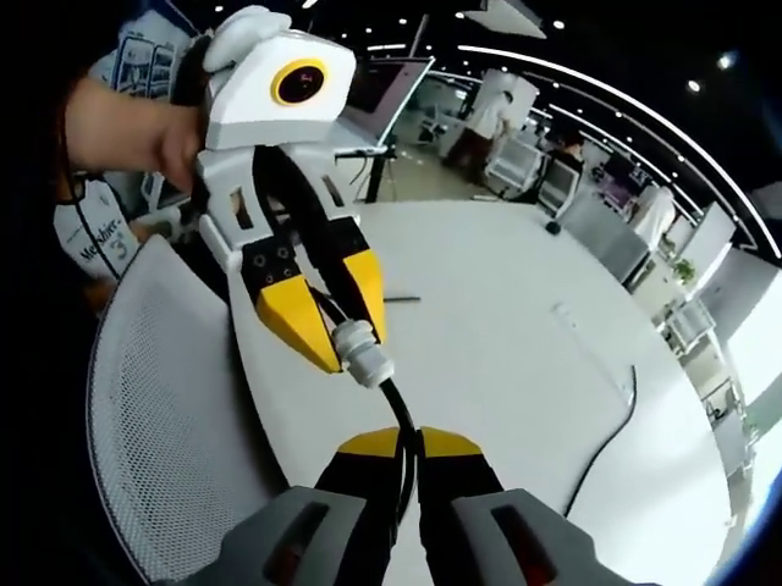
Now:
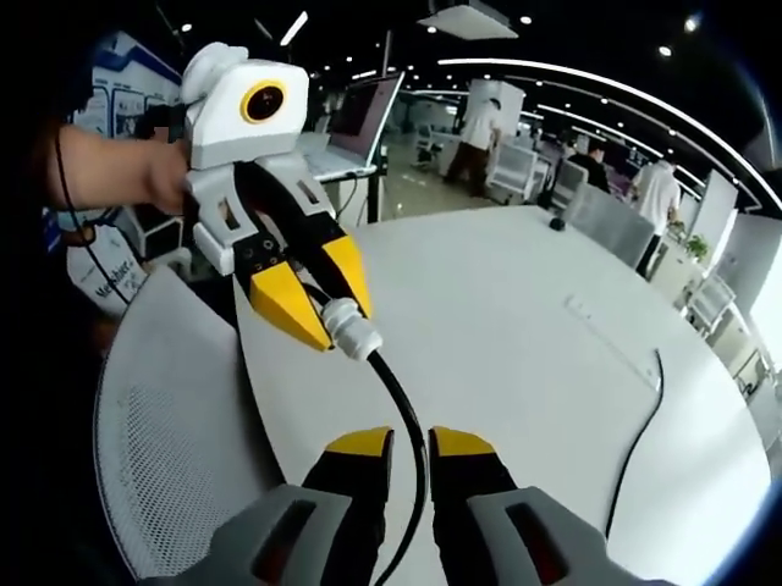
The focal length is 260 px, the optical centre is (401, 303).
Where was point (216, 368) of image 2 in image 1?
[209, 349]
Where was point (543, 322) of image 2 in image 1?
[532, 328]
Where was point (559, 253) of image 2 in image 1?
[552, 258]
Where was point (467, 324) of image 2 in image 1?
[462, 322]
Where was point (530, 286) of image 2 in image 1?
[524, 289]
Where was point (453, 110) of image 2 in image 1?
[463, 95]
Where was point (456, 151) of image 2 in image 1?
[459, 136]
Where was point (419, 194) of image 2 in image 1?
[415, 173]
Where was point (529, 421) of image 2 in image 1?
[512, 424]
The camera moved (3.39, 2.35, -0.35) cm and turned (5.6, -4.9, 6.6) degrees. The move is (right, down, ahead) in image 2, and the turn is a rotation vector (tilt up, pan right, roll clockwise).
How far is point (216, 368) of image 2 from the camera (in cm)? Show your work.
In image 1: (209, 349)
Lens distortion: too large to triangulate
Depth by eye ≈ 26.3 cm
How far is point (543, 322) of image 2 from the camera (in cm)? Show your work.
In image 1: (532, 328)
Lens distortion: too large to triangulate
Depth by eye ≈ 42.2 cm
